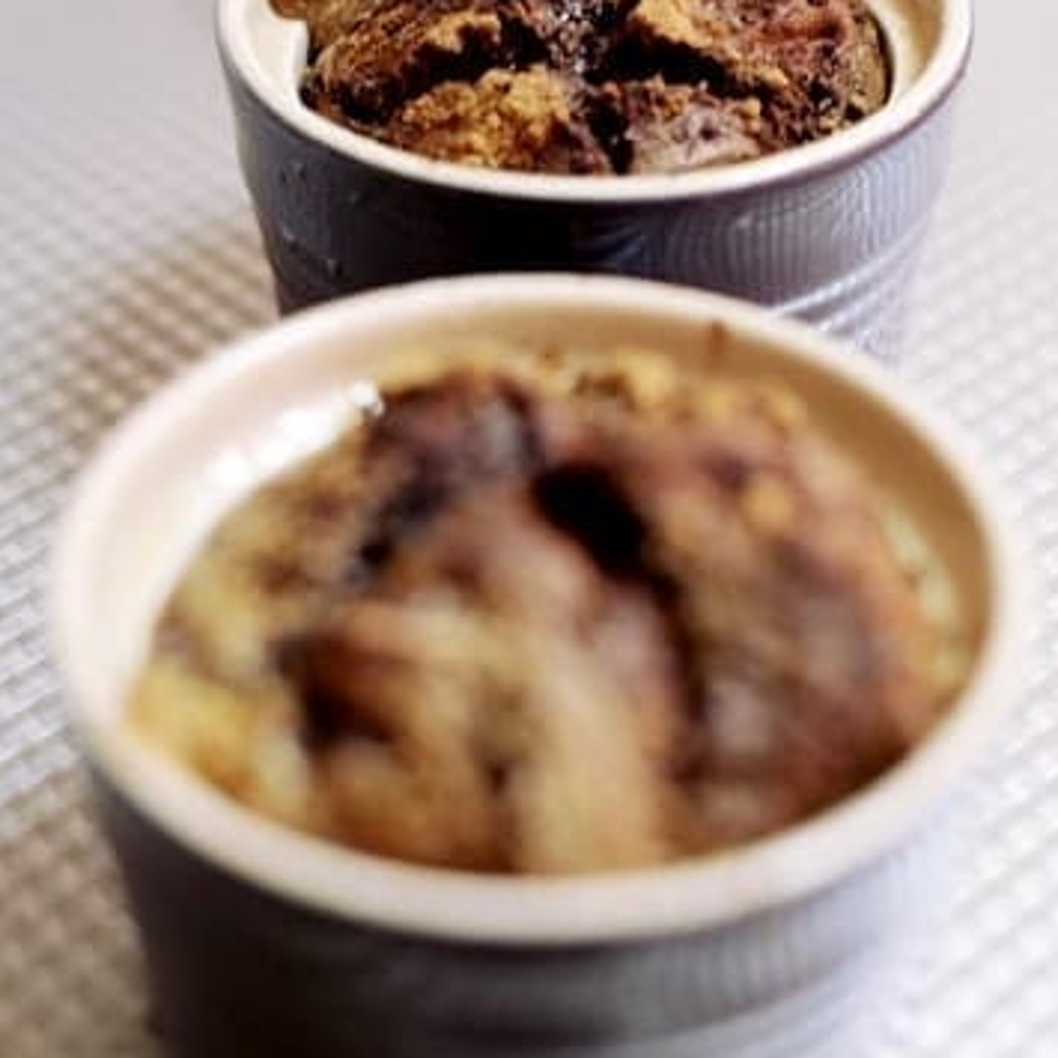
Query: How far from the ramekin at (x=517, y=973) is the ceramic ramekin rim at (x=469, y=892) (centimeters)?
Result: ~0.9 cm
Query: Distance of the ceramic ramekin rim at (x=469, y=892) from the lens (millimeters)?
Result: ~317 mm
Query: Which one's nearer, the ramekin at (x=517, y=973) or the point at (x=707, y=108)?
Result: The ramekin at (x=517, y=973)
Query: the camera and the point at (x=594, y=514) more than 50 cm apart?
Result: No
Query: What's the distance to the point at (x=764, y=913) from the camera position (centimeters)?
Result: ~32.2 cm
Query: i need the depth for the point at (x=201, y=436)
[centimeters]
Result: ~36.8 cm
